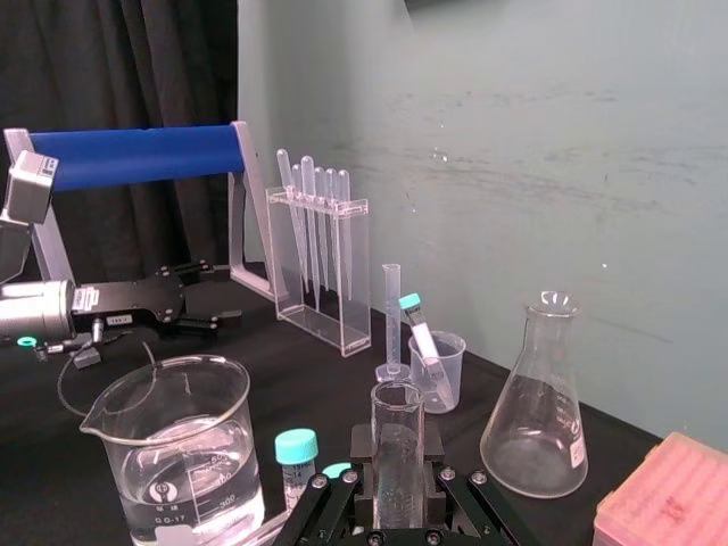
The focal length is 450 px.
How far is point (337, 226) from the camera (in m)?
0.501
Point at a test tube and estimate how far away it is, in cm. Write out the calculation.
Pixel: (403, 506)
Endpoints: (373, 455), (422, 454)
Apparent size = sqrt((422 - 373)**2 + (455 - 454)**2) = 49 px
Physical size ~ 1.6 cm
Distance = focal length * physical size / apparent size = 450 * 1.6 / 49 = 14.7 cm
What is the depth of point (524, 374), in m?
0.337
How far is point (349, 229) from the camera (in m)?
0.515
